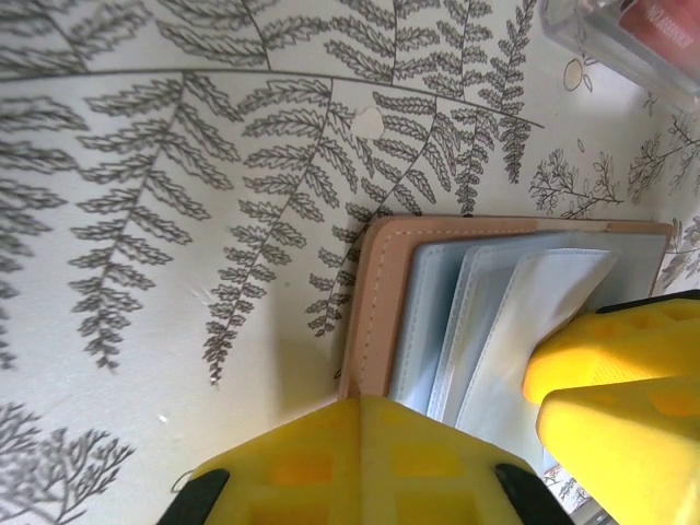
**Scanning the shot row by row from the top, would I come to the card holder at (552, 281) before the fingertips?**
yes

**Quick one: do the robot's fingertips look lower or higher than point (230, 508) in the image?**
higher

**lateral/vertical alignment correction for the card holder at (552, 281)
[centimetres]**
5.7 centimetres right; 1.2 centimetres up

